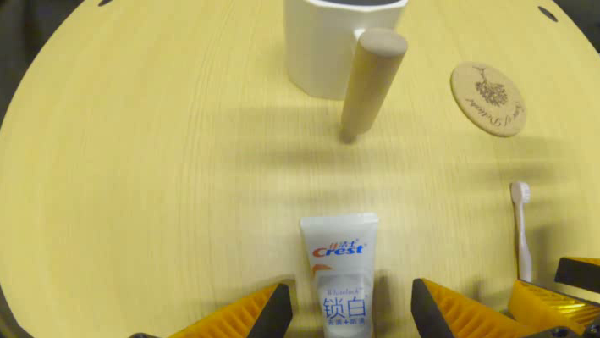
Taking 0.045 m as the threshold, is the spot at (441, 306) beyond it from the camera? yes
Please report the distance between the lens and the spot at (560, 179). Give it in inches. 7.4 in
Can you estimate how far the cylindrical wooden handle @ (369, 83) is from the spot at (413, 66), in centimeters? 13.8 cm
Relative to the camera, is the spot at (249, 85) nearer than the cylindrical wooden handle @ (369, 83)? no
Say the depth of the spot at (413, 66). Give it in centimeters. 22.9 cm
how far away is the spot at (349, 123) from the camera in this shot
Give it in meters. 0.176 m
